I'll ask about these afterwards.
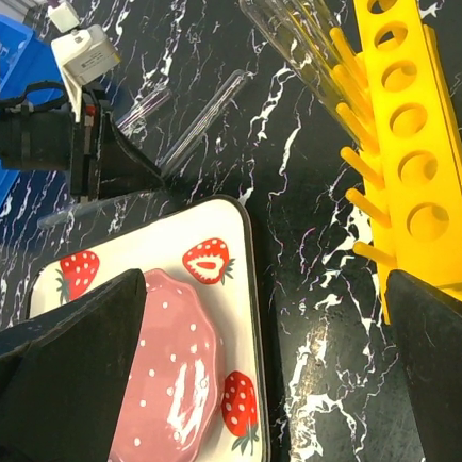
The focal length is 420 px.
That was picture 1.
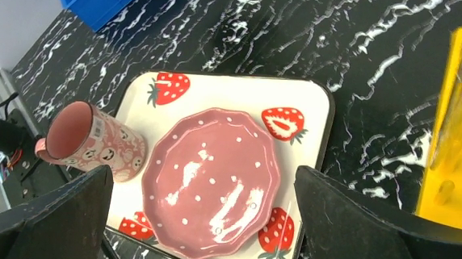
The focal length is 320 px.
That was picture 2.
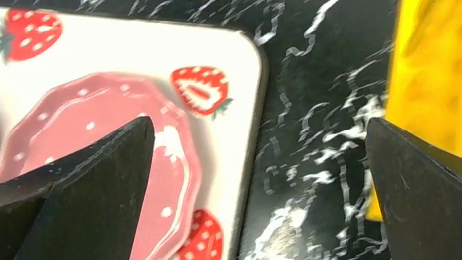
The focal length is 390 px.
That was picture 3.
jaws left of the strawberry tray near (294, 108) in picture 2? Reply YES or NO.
YES.
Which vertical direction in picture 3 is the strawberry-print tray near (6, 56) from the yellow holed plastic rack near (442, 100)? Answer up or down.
Up.
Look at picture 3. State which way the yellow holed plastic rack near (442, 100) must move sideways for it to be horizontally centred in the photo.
Left.
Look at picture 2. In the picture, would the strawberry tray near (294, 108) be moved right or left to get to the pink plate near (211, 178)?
Left.
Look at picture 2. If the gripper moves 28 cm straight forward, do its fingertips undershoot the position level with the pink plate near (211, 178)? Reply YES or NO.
NO.
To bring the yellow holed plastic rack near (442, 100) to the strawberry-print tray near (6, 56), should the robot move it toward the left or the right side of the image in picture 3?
Left.
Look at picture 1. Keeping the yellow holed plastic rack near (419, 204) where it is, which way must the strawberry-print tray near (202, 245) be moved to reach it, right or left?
Right.
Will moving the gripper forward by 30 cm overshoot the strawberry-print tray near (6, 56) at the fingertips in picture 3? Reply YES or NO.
YES.
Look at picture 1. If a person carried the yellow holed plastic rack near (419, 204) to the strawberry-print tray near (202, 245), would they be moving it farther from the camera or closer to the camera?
Farther.
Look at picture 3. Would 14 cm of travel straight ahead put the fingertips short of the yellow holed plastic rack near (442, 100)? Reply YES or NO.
NO.
